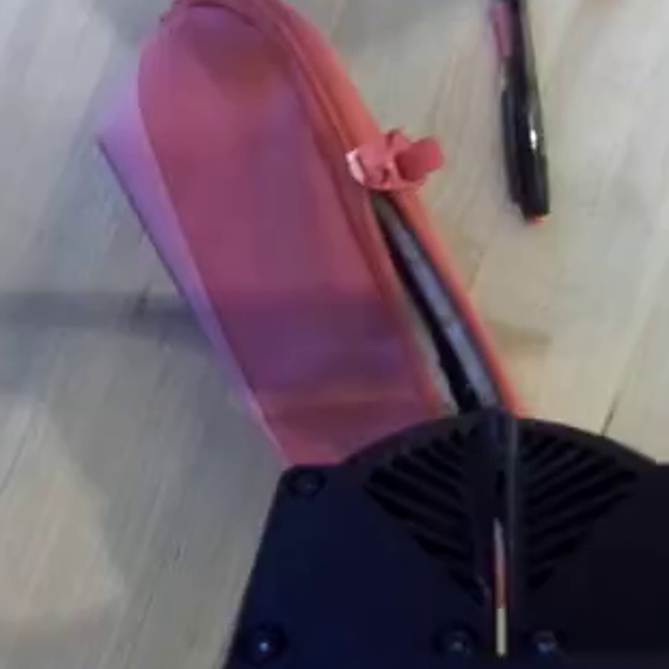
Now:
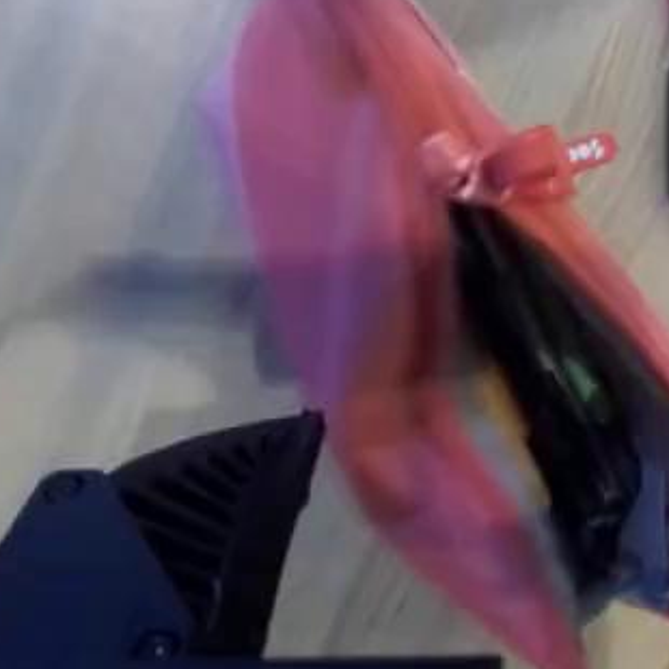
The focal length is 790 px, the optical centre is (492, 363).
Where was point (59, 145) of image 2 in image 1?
out of view
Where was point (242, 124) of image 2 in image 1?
[139, 147]
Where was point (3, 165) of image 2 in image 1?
out of view
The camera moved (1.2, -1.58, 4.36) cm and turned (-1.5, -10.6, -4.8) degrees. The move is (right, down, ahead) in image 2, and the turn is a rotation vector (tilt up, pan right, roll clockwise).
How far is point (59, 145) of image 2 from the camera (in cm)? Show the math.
Same point in image 1: out of view, so can't triangulate
Depth by eye: about 24.7 cm
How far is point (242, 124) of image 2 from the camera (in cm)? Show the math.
Same point in image 1: (139, 147)
Lens distortion: small
With the camera's turn undone = (139, 147) rotated by (1.5, 10.6, 4.8) degrees = (319, 117)
Parallax in x = 319 - 242 = 77 px
Pixels from centre = 319 - 492 = -173 px
Depth = (focal length * move right - pixels from centre * move ahead) / parallax = (790 * 1.2 - (-173) * 4.36) / 77 = (948 - (-754.28)) / 77 = 1702.28 / 77 = 22.1 cm
